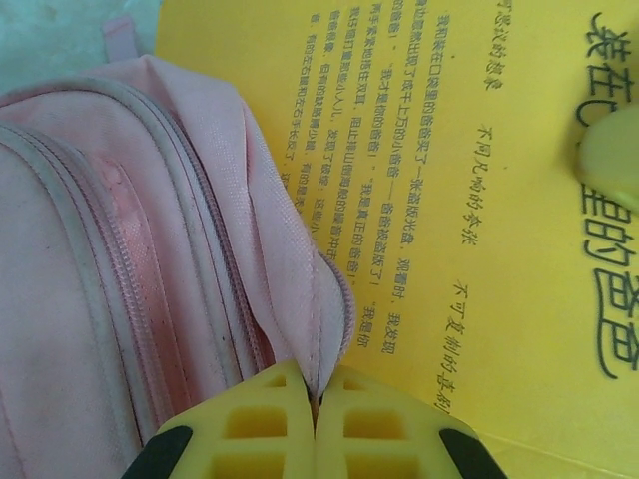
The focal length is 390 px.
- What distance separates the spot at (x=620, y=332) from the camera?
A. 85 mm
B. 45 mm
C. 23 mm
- A. 85 mm
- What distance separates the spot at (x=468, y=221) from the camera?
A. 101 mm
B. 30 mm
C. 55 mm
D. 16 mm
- A. 101 mm
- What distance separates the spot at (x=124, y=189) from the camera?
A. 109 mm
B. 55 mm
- A. 109 mm
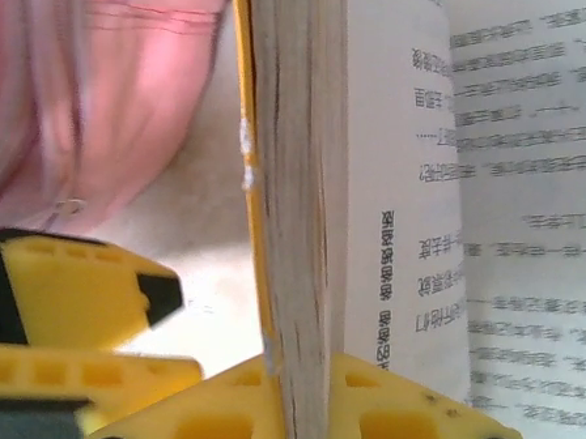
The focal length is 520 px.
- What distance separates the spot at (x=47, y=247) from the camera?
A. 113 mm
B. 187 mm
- B. 187 mm
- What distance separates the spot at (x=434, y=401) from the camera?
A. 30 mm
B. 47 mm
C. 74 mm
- C. 74 mm
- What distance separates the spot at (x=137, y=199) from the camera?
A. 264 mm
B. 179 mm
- A. 264 mm
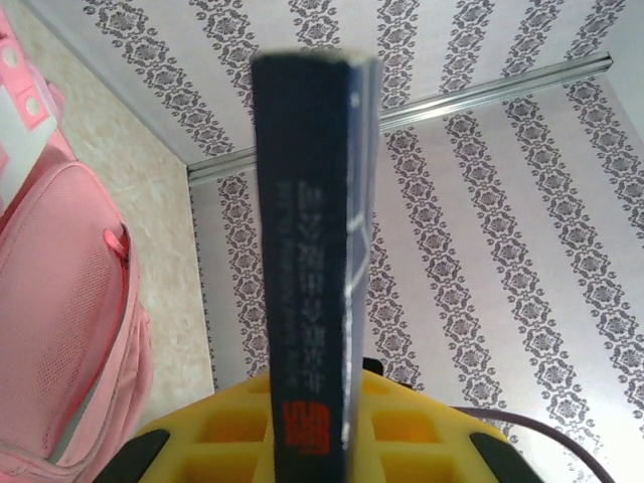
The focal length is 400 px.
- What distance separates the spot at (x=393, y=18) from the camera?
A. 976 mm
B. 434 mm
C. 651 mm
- C. 651 mm
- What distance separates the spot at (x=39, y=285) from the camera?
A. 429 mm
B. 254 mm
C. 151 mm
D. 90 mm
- B. 254 mm
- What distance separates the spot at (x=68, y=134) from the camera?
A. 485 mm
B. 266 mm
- A. 485 mm
